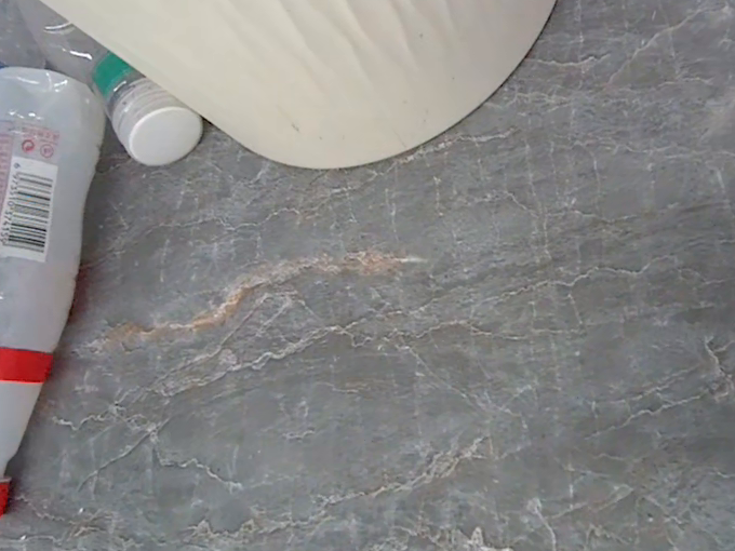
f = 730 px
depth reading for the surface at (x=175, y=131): 39.3 centimeters
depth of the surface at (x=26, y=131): 38.3 centimeters
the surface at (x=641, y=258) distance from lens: 28.0 centimeters
